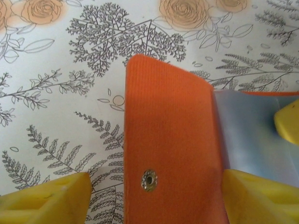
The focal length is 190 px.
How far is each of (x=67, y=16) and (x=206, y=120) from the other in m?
0.123

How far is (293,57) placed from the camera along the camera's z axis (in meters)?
0.142

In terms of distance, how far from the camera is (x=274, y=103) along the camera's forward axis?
0.406 feet

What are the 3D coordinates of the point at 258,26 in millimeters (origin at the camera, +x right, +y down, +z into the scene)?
(87, -68, 147)

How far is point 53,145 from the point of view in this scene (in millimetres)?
114

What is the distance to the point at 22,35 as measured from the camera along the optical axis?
0.131 m

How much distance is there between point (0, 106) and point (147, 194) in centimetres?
10.5

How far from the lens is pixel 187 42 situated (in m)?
0.139

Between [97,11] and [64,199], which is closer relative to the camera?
[64,199]

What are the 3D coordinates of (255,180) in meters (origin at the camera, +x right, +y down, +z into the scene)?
(0.044, 0.029, 0.076)

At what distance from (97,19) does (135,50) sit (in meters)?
0.037

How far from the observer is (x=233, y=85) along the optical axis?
0.435 ft

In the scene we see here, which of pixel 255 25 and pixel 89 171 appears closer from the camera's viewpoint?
pixel 89 171

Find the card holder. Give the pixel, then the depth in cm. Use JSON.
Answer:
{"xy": [170, 140], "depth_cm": 10.8}

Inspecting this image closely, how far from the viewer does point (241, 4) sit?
0.496 feet

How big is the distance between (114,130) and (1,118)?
0.070 meters

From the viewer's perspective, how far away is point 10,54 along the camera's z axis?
0.127 metres

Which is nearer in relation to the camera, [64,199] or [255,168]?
[64,199]
